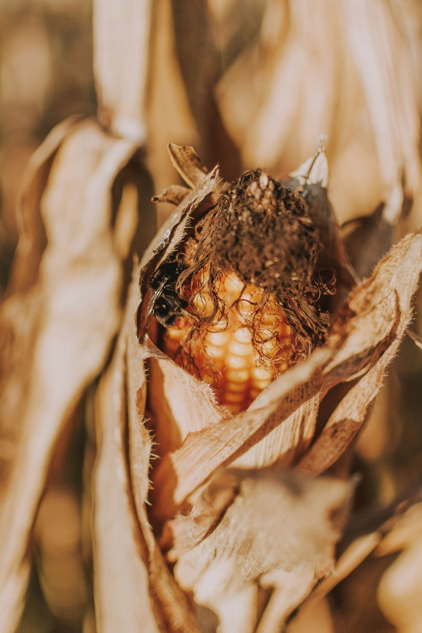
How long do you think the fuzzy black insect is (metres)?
0.019 m

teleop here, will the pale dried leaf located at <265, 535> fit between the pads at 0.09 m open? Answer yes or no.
yes

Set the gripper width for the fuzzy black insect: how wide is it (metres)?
0.010 m

